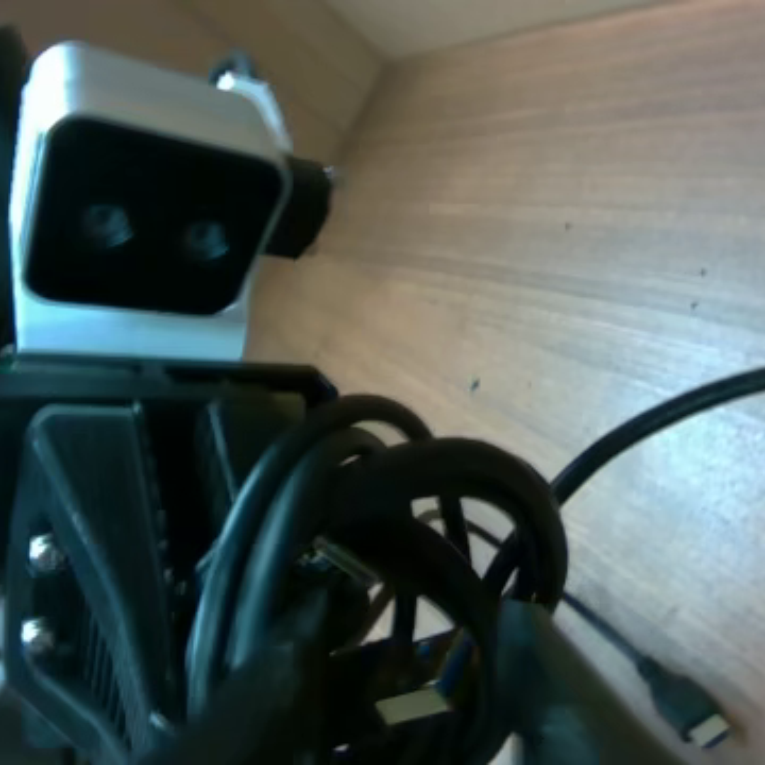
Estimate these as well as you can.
Question: Check the distance from my fingertips to the black plug at (687, 708).
Answer: 25.6 centimetres

